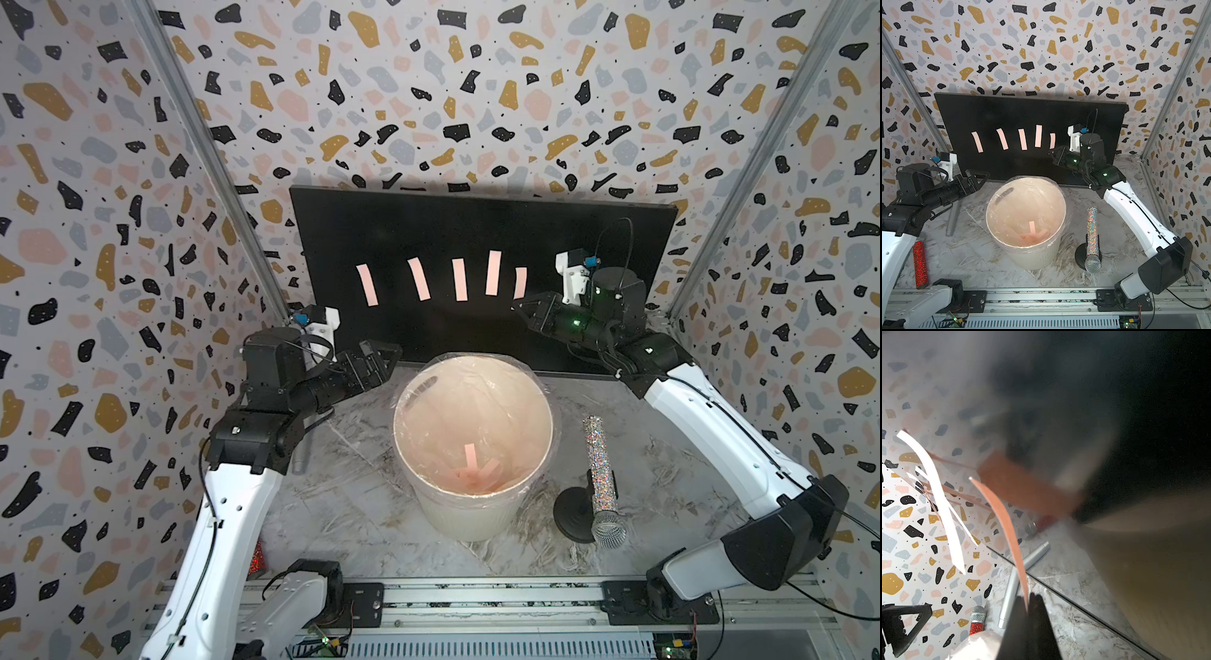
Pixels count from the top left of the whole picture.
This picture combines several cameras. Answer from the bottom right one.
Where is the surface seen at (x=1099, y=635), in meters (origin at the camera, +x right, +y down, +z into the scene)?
(0.105, 0.265, 0.428)

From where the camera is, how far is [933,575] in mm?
650

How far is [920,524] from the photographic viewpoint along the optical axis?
0.629 metres

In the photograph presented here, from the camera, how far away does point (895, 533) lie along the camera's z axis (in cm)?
58.2

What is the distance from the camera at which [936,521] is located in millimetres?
658

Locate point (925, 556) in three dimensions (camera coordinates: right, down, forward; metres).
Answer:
(-0.401, 0.188, 0.634)

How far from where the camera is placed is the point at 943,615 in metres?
0.669

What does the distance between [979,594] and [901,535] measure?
1.136 ft

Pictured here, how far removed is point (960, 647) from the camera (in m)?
0.234

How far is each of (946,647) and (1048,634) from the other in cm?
82.1

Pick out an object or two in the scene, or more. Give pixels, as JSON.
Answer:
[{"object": "sticky note", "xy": [1004, 523]}]

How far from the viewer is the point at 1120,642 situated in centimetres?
40.0

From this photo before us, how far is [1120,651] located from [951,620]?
22.39 inches

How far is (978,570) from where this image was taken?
0.755 metres

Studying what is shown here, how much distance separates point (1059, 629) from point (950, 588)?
1.363 ft
